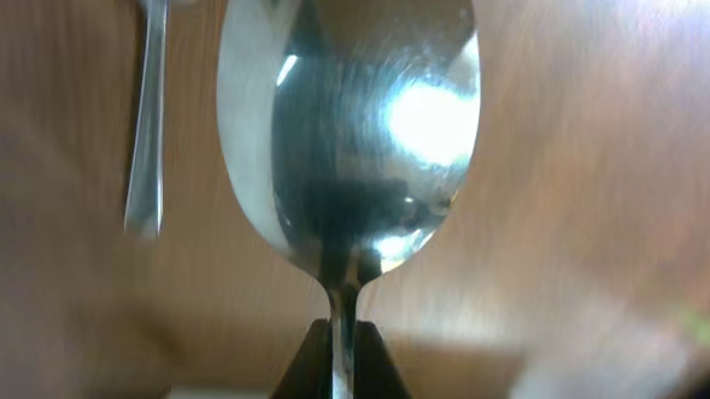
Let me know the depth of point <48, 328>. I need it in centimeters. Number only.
24.3
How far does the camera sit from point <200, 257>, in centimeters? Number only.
22.7
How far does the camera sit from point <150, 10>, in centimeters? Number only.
16.1
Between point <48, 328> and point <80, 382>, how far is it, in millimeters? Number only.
54
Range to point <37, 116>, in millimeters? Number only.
180
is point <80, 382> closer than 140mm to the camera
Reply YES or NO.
NO
